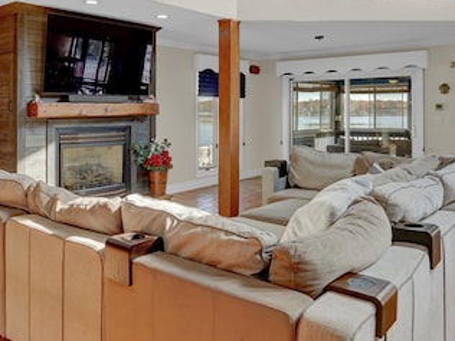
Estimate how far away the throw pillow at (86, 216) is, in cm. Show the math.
Edge pixels: (50, 214), (121, 216)
Physical size ≈ 33.9 cm
Size in the image = √((121 − 50)² + (216 − 214)²) = 71 px
Focal length ≈ 440 px
Depth = focal length × physical size / size in the image = 440 × 33.9 / 71 = 210.1 cm
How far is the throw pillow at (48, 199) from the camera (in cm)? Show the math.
Edge pixels: (34, 183), (77, 197)
Physical size ≈ 24.1 cm
Size in the image = √((77 − 34)² + (197 − 183)²) = 45 px
Depth = focal length × physical size / size in the image = 440 × 24.1 / 45 = 235.6 cm
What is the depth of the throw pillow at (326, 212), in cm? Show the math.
Edge pixels: (282, 241), (368, 175)
Physical size ≈ 46.9 cm
Size in the image = √((368 − 282)² + (241 − 175)²) = 108 px
Depth = focal length × physical size / size in the image = 440 × 46.9 / 108 = 191.1 cm
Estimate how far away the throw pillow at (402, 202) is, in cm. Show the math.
Edge pixels: (372, 197), (442, 183)
Physical size ≈ 35.9 cm
Size in the image = √((442 − 372)² + (197 − 183)²) = 71 px
Depth = focal length × physical size / size in the image = 440 × 35.9 / 71 = 222.5 cm
